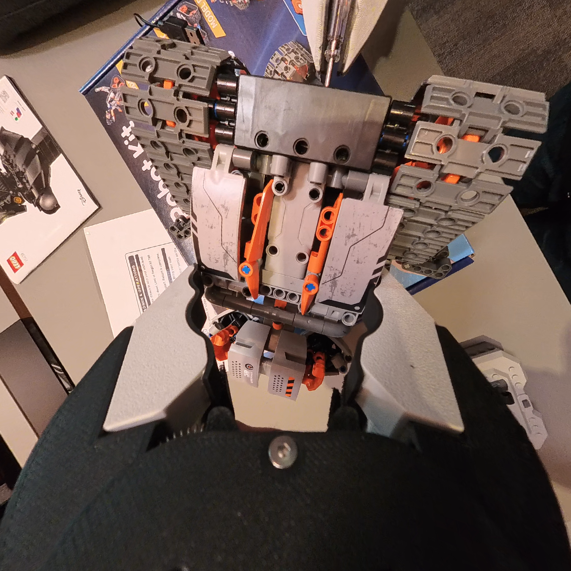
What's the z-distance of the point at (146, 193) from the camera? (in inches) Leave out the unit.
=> 9.1
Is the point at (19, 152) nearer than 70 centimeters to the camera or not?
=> Yes
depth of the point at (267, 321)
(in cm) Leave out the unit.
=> 16.0
